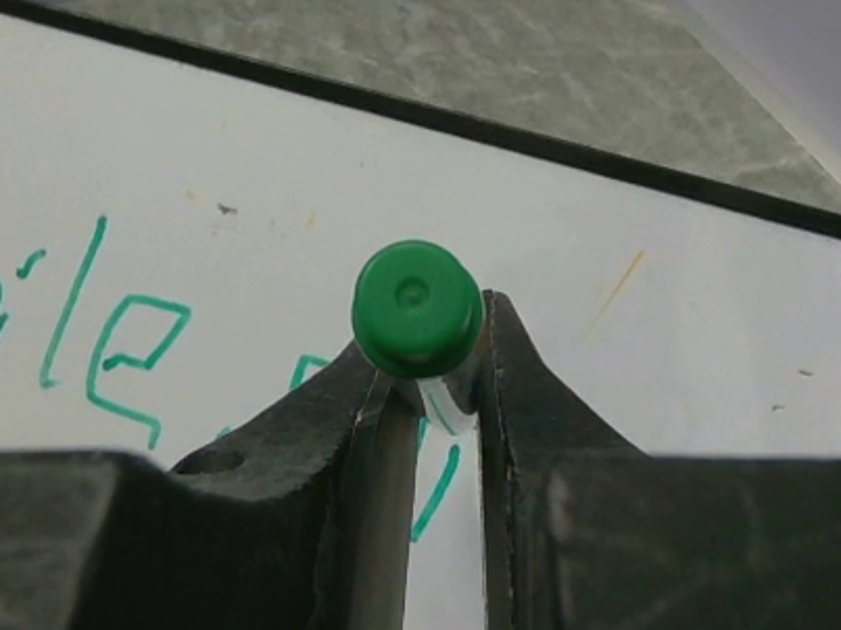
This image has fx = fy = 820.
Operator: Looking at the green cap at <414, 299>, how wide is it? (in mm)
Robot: 15 mm.
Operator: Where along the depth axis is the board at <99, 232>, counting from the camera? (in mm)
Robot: 216 mm.
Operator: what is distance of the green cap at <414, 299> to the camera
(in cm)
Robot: 9.5 cm.
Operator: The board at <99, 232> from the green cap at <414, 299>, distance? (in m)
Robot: 0.153 m.
